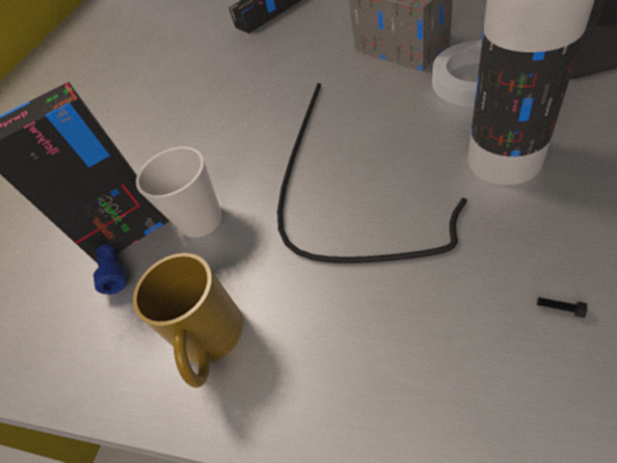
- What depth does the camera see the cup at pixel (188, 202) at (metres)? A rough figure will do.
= 0.43
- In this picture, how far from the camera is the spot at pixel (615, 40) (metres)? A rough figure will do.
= 0.53
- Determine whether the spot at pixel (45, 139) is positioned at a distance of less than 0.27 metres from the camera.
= no
